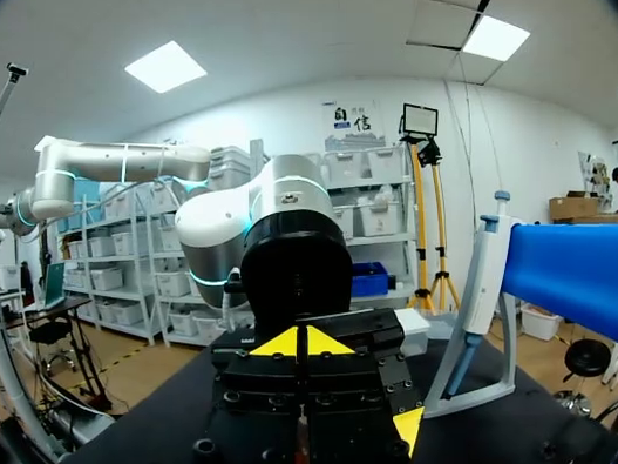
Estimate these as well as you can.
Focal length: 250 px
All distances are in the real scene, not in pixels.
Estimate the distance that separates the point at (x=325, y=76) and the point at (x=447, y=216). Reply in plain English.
1.90 metres
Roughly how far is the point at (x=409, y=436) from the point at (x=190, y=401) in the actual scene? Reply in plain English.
Close to 0.40 metres.
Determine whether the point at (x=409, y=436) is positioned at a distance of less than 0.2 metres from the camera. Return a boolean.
True
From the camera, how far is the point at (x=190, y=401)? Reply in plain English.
Approximately 0.33 metres.
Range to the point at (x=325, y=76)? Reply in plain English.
Around 2.26 metres.
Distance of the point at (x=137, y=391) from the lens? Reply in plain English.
Somewhere near 1.19 metres.
